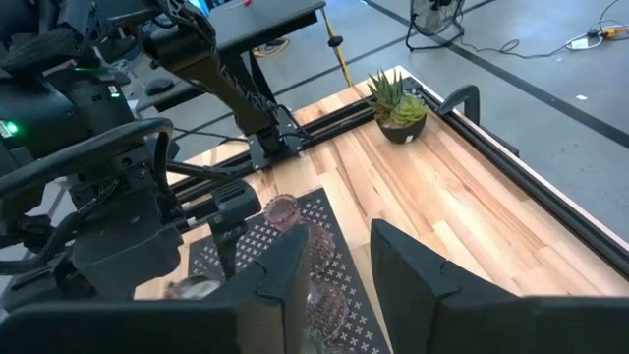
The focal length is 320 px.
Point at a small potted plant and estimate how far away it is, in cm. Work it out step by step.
Location: (400, 109)
Opposite edges: (369, 76), (417, 135)
Apparent span = √((417 - 369)² + (135 - 76)²) = 76 px
Physical span ≈ 16.5 cm
Distance = focal length × physical span / apparent span = 320 × 16.5 / 76 = 69.5 cm
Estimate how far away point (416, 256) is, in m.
0.08
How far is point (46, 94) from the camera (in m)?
0.17
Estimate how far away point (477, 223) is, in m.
0.50
